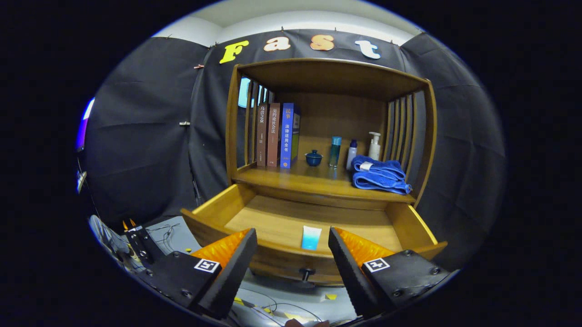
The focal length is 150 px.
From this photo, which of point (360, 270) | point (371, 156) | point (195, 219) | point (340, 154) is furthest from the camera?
point (340, 154)

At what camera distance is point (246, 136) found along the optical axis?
463 mm

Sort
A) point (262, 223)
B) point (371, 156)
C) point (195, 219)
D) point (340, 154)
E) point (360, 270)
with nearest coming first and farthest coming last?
point (360, 270)
point (195, 219)
point (262, 223)
point (371, 156)
point (340, 154)

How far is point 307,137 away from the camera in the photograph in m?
0.667

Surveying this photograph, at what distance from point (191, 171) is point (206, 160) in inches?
7.55

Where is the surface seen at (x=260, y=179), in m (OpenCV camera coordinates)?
(-0.097, 0.032, 0.421)

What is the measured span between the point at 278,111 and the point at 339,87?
260mm

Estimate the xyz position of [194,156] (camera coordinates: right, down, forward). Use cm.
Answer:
(-87.0, -13.1, 109.1)

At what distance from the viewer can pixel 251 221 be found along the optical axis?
1.184ft

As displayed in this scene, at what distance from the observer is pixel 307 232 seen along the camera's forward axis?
1.081ft

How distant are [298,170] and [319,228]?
0.248m

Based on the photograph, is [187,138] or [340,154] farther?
[187,138]

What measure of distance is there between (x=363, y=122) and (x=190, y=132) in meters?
1.299

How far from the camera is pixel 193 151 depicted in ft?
3.527

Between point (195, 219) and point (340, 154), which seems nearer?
point (195, 219)

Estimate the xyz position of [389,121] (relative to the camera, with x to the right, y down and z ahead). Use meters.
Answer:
(0.423, -0.246, 0.528)

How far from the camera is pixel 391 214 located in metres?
0.366

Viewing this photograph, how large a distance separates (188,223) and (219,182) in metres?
1.086

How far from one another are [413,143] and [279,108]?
18.60 inches

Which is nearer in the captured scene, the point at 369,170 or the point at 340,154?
the point at 369,170

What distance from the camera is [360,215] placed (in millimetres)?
407

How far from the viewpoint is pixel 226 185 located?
119.8cm

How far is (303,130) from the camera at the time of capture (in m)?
0.662
